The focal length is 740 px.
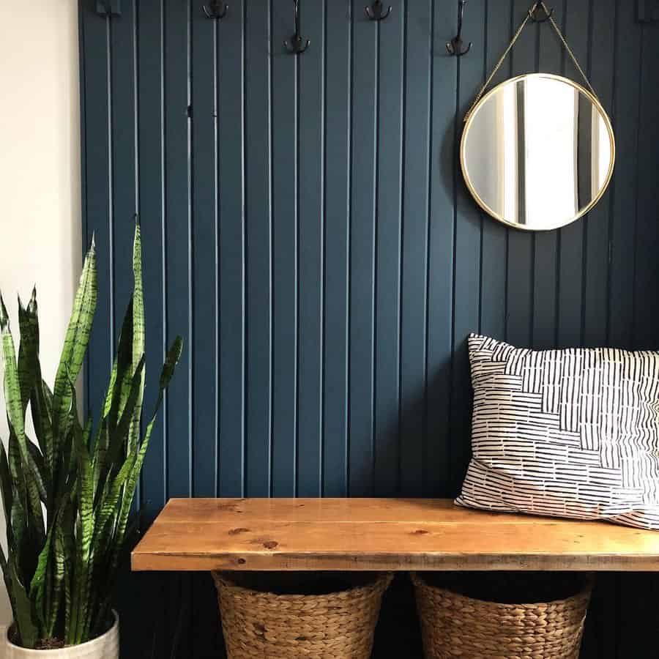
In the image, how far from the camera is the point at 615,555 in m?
1.67

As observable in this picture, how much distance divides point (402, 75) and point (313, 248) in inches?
22.2

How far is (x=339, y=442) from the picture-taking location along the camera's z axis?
2.17 metres

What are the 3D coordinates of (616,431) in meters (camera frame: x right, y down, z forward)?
(0.76, 0.27, 1.96)

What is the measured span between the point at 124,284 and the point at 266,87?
0.71m

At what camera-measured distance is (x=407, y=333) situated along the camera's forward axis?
216 centimetres

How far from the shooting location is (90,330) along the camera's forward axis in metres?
1.99

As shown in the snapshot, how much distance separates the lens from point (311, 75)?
2129 mm

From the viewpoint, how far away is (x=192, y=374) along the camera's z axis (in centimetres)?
216

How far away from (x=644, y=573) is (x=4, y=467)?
71.2 inches

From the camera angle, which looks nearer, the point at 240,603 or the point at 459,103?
the point at 240,603

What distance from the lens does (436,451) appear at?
7.13ft

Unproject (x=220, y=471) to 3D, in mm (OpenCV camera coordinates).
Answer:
(-321, 420, 2172)

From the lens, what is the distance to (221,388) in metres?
2.16

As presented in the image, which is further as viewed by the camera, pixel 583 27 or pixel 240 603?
pixel 583 27

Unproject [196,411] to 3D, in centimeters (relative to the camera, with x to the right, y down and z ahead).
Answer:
(-39, 24, 216)

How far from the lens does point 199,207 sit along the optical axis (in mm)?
2141

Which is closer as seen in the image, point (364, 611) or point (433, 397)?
point (364, 611)

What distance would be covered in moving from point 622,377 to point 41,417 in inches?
60.0

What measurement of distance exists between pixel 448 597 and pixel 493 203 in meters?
1.08

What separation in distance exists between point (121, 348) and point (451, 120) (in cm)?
113
